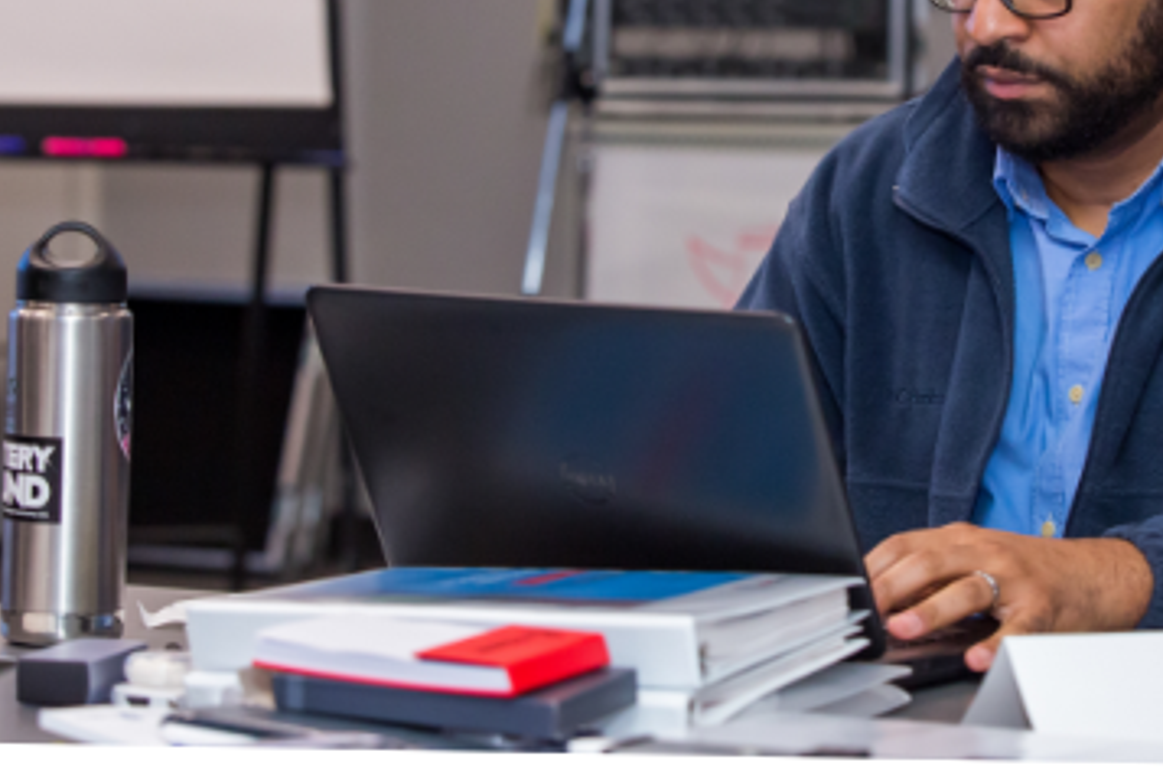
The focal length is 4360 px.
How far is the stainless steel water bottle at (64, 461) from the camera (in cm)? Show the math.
Edge pixels: (67, 221), (62, 642)
Real size ≈ 37.3 cm
Size in pixels = √((67 − 62)² + (642 − 221)²) = 421 px
Depth = focal length × real size ÷ size in pixels = 4360 × 37.3 ÷ 421 = 386.3 cm
